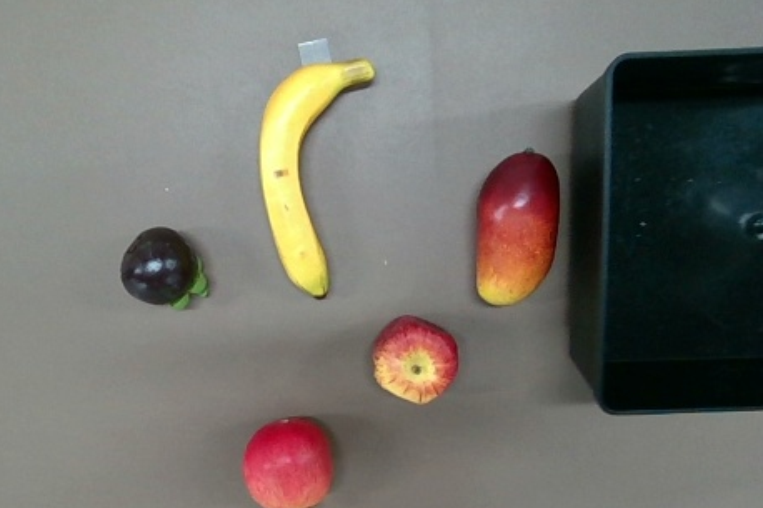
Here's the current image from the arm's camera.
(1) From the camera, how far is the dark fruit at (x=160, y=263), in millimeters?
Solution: 505 millimeters
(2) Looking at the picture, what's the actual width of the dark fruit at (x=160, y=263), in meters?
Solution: 0.059 meters
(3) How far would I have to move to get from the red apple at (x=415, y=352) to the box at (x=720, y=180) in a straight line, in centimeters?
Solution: 29.2 centimeters
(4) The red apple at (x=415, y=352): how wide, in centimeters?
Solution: 6.8 centimeters
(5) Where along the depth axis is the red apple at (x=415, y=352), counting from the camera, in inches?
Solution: 19.9 inches
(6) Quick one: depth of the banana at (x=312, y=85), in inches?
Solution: 19.4 inches
